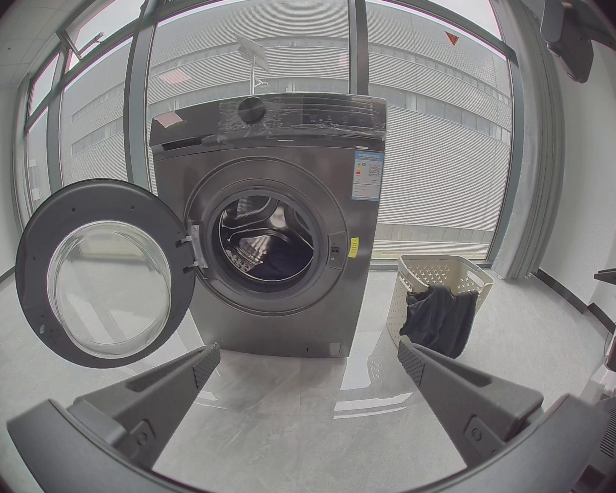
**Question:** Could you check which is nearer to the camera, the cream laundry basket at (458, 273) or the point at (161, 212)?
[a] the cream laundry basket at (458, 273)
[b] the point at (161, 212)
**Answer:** b

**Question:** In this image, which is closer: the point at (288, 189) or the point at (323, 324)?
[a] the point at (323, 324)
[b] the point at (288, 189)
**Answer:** b

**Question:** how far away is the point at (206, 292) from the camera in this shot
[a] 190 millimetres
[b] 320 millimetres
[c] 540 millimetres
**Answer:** c

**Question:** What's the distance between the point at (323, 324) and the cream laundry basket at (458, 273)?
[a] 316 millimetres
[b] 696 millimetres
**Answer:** b

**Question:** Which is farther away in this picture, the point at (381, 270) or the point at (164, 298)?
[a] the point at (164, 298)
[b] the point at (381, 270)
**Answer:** b

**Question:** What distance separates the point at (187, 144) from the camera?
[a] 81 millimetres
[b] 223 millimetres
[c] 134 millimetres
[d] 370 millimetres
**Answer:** d

